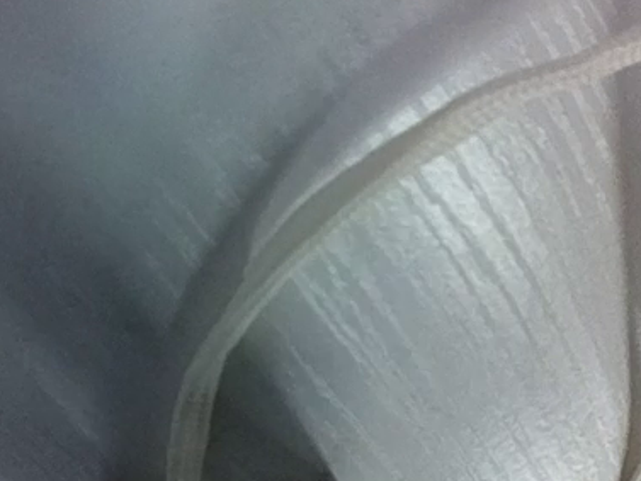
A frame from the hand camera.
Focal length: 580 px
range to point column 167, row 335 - 79 mm
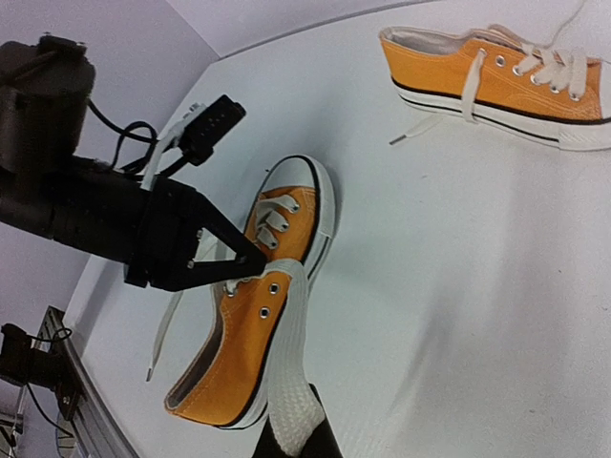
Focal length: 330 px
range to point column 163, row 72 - 691 mm
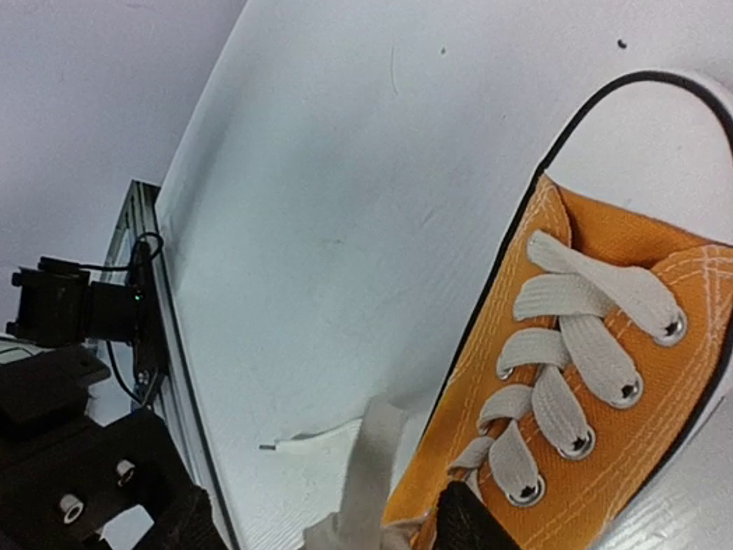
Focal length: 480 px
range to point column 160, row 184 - 588 mm
